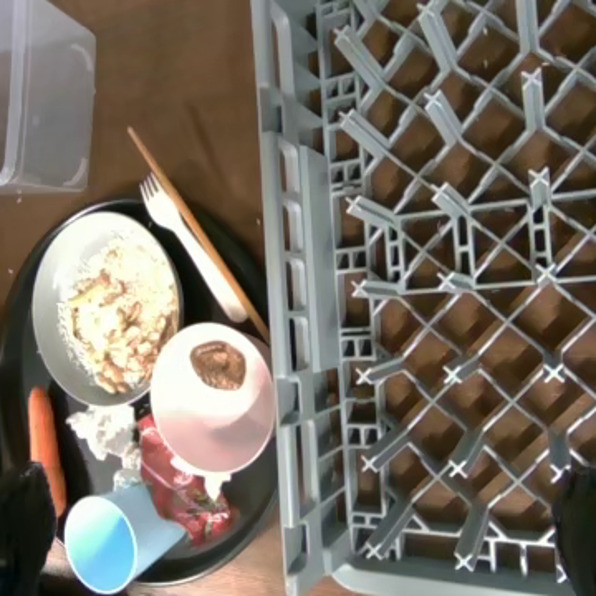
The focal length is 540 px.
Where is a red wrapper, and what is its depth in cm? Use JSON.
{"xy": [186, 505], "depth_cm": 46.3}
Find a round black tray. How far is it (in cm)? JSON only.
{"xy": [186, 563], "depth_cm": 48.3}
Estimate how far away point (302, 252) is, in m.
0.373
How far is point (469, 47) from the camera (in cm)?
38.0
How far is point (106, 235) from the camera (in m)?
0.525
